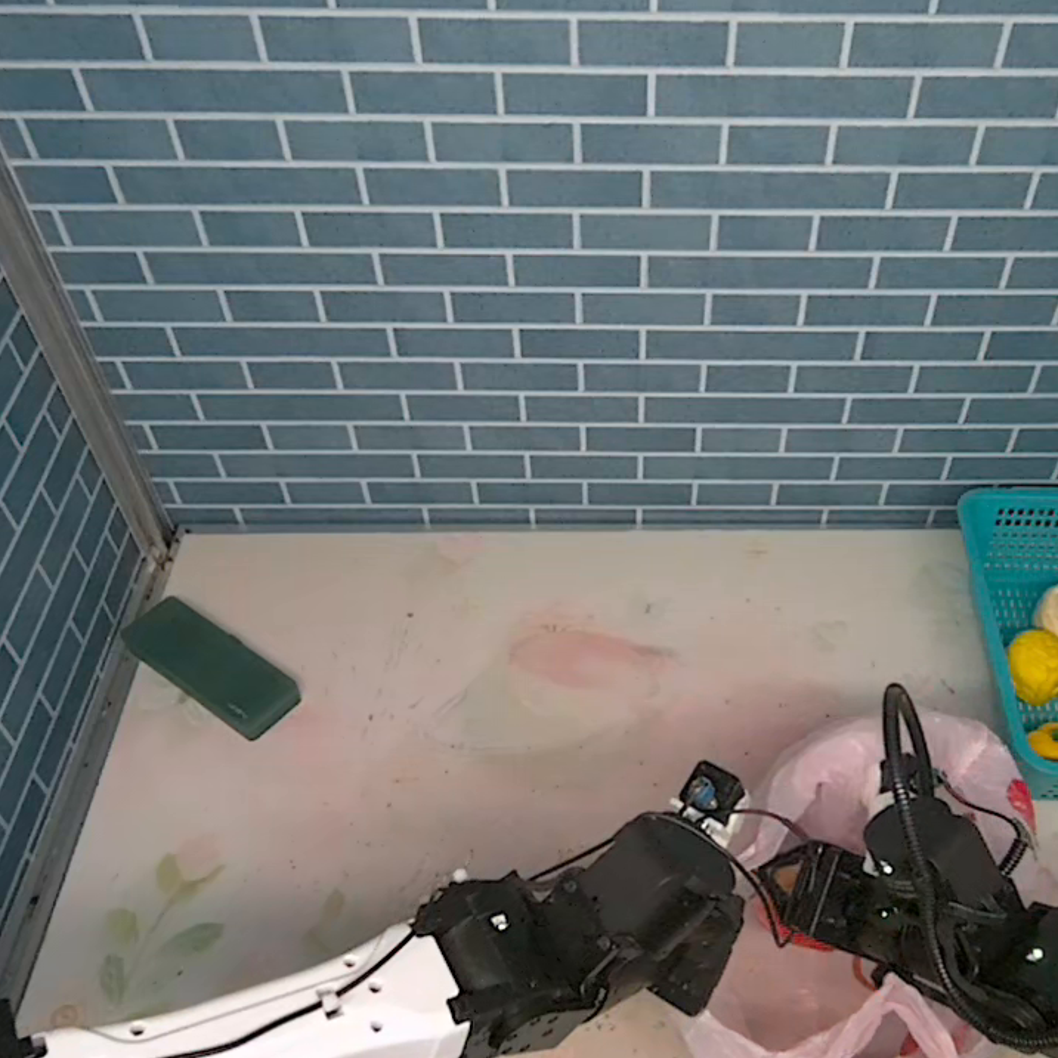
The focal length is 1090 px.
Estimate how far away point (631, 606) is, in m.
1.173
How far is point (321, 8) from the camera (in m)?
0.848
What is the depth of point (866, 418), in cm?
116.2
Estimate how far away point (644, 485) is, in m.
1.236
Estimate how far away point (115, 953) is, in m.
0.923
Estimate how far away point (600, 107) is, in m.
0.910
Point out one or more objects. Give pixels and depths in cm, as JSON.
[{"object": "green rectangular box", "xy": [203, 664], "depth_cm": 112.1}]
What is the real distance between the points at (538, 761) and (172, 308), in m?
0.565
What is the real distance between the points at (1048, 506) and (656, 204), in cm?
51.5
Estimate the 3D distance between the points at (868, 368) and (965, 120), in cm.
25.6
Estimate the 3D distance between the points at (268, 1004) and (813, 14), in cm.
80.3
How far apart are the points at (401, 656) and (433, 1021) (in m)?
0.661
